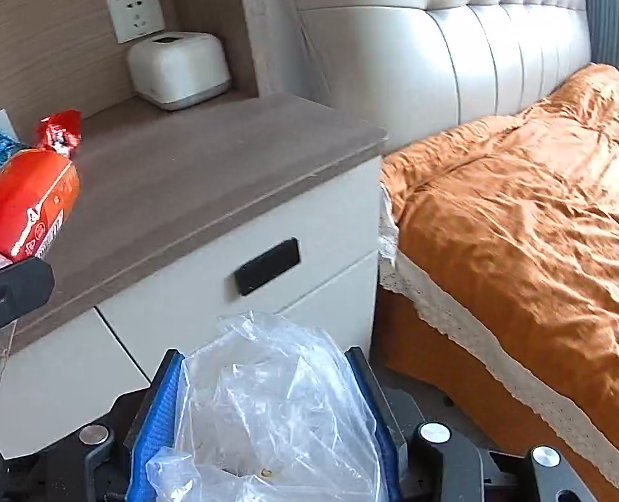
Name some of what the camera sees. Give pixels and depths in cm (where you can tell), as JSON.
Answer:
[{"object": "orange-covered bed", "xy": [583, 255], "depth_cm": 59.5}, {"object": "crumpled clear plastic bag", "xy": [272, 471]}]

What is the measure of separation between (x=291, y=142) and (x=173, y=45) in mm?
235

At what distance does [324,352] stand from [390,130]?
669 mm

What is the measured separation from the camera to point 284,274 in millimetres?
412

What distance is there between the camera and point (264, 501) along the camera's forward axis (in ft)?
0.219

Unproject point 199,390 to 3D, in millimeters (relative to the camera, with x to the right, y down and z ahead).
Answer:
(-29, 37, 96)

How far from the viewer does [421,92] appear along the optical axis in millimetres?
699

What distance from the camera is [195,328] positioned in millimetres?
365

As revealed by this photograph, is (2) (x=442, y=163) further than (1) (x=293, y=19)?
Yes

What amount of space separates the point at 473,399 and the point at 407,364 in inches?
7.32

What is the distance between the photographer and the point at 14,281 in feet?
0.315

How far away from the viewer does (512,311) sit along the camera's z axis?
0.561 metres

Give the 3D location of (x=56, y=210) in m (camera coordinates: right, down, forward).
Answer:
(-0.100, -0.017, 0.131)

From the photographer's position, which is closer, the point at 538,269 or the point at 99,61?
the point at 99,61

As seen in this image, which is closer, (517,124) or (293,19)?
(293,19)

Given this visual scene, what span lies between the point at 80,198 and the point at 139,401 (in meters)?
0.339

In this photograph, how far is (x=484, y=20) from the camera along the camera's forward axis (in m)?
0.773

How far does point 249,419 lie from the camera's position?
85 millimetres
